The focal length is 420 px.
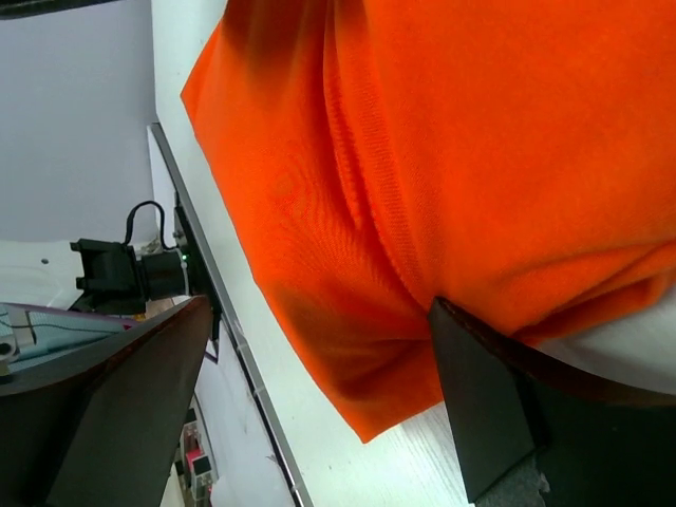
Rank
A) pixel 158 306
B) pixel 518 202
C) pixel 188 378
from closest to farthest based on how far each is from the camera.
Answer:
pixel 518 202
pixel 188 378
pixel 158 306

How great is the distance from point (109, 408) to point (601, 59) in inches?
4.60

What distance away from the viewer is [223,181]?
19.0cm

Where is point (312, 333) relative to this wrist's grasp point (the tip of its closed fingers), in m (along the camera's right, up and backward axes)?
(-0.004, -0.013, -0.015)

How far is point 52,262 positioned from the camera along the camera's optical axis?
0.439 meters

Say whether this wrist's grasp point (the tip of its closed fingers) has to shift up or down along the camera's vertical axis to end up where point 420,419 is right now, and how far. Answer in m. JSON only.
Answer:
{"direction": "down", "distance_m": 0.053}

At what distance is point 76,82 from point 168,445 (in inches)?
26.84

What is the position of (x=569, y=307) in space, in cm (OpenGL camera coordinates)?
(5.8, -1.2, -10.2)

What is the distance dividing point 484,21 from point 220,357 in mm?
492

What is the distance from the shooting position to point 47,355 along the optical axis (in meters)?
0.451

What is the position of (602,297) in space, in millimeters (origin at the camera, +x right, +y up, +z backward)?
(62, -9, -97)

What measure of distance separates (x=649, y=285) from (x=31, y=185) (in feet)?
2.757

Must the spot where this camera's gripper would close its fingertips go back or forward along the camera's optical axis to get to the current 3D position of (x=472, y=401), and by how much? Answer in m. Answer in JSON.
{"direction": "back", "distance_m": 0.043}

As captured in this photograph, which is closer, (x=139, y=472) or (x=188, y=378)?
(x=139, y=472)

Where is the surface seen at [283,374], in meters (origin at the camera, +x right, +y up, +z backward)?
(-0.044, -0.091, -0.329)

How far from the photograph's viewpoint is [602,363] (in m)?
0.107

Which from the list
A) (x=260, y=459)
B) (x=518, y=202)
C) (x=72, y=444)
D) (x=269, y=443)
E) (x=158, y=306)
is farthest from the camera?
(x=158, y=306)

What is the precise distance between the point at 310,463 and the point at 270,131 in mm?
257

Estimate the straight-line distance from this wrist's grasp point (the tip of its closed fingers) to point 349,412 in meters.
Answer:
0.055

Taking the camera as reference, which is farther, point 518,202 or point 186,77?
point 186,77

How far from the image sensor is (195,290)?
53.8 cm

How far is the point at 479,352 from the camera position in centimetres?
10.1

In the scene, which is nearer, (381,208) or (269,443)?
(381,208)

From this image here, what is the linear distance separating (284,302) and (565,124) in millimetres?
118

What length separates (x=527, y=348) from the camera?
3.80 inches

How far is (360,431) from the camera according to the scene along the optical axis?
0.174 m

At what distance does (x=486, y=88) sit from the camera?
0.094 metres
